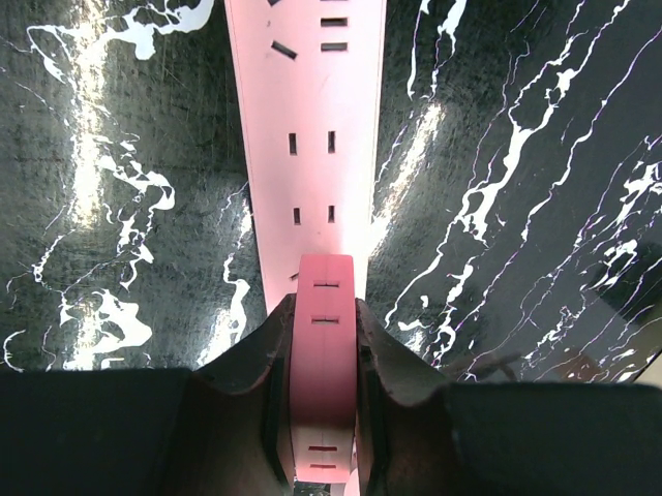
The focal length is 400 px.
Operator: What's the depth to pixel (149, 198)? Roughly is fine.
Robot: 16 cm
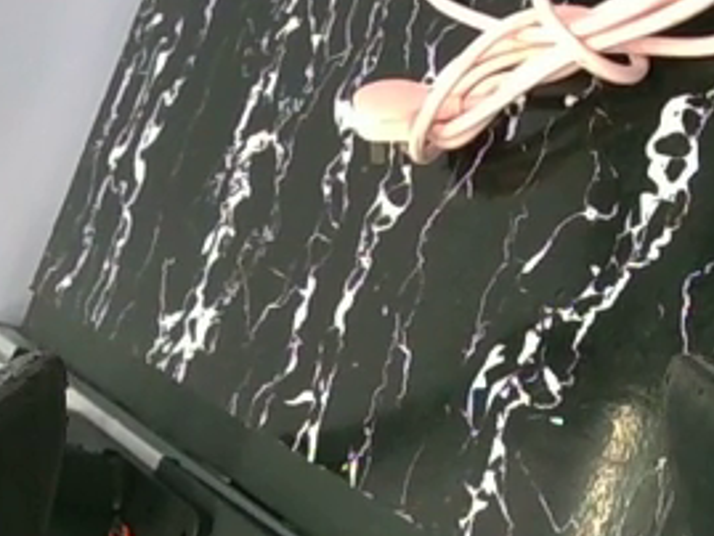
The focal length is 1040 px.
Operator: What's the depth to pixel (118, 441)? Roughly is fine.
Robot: 64 cm
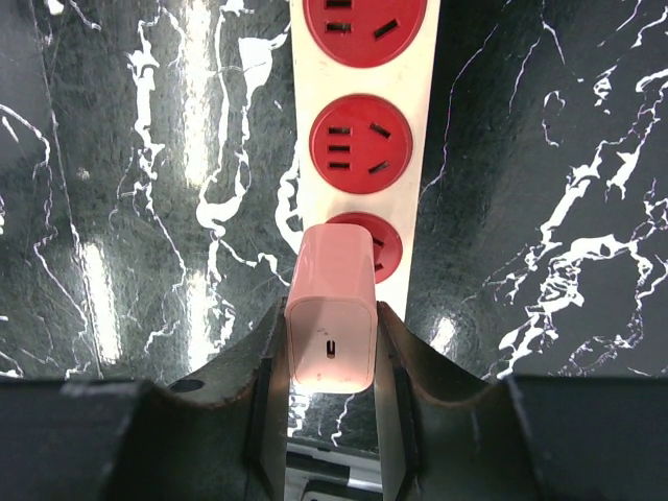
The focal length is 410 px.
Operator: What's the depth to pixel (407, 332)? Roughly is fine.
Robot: 11 cm
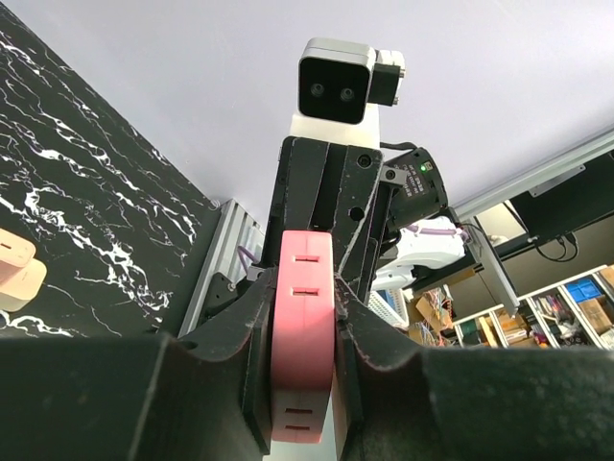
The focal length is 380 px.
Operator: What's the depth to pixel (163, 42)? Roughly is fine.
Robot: 61 cm
